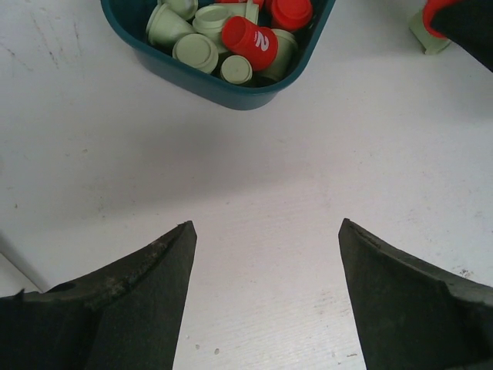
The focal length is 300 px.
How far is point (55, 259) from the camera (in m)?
0.243
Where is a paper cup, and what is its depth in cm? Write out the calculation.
Location: (274, 72)
Opposite edges: (271, 79), (287, 32)
Size in the image = √((287 - 271)² + (79 - 32)²) = 50 px
Actual size ≈ 4.2 cm
Depth = focal length · actual size / size in the image = 300 · 4.2 / 50 = 25.2 cm
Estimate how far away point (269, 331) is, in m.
0.259
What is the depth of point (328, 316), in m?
0.267
